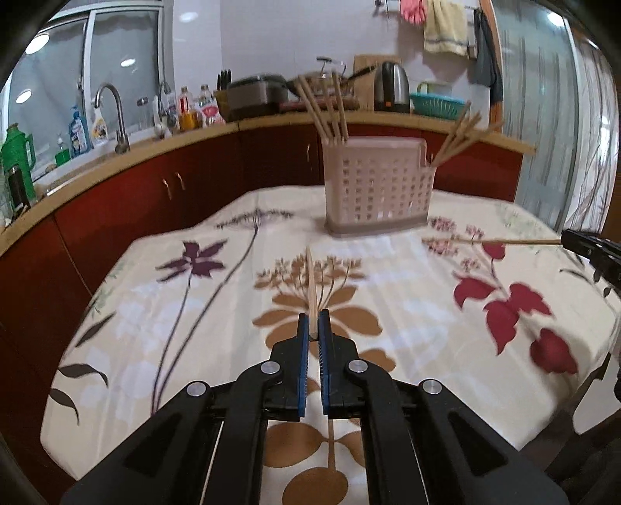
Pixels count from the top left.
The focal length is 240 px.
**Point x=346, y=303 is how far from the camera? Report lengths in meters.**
0.26 m.

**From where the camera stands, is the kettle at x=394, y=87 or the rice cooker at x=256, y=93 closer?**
The kettle.

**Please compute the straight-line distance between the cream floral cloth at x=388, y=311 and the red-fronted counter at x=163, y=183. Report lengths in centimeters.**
73 cm.

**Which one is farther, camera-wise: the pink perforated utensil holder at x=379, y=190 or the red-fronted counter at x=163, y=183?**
The red-fronted counter.

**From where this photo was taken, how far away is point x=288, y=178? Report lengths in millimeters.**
924 mm.

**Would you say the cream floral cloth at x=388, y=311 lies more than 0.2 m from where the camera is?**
Yep.

